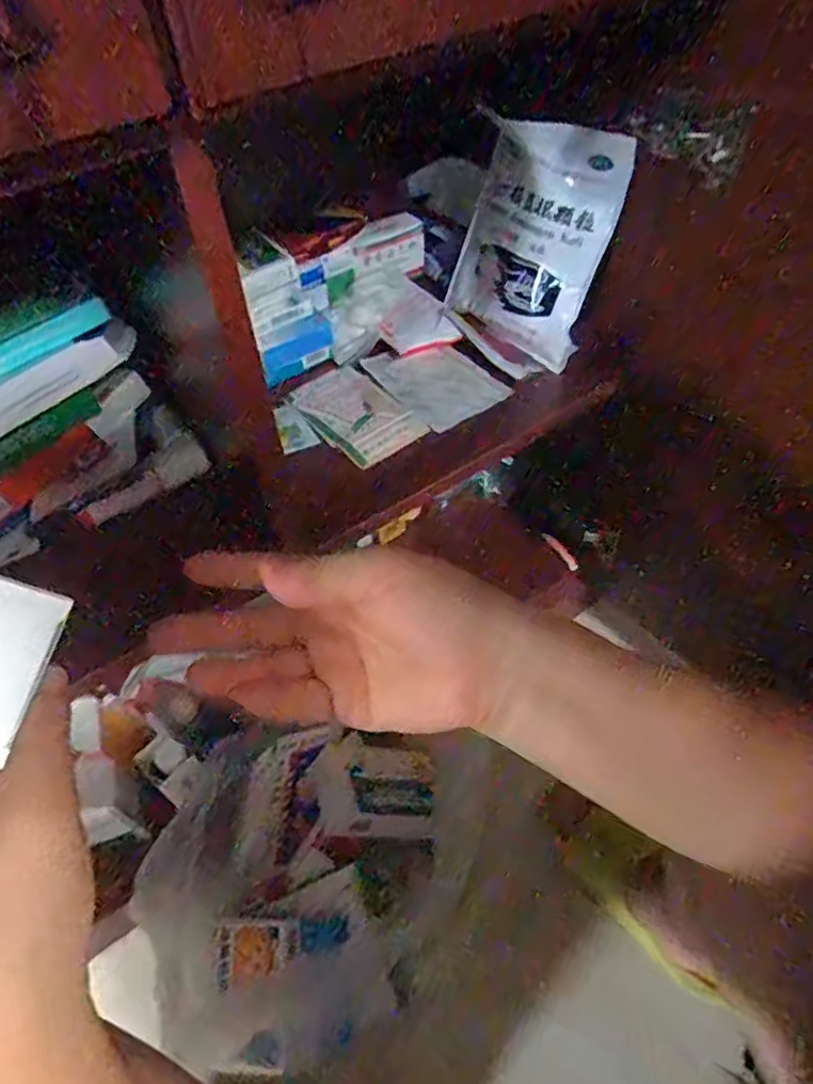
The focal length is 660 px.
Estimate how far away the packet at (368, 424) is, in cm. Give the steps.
Edges: (289, 395), (430, 430)
True span ≈ 14.4 cm
Apparent span = √((430 − 289)² + (430 − 395)²) = 145 px
Depth = focal length × true span ÷ apparent span = 660 × 14.4 ÷ 145 = 65.5 cm
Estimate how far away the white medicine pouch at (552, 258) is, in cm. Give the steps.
Edges: (572, 124), (521, 375)
True span ≈ 26.1 cm
Apparent span = √((572 − 521)² + (375 − 124)²) = 256 px
Depth = focal length × true span ÷ apparent span = 660 × 26.1 ÷ 256 = 67.3 cm
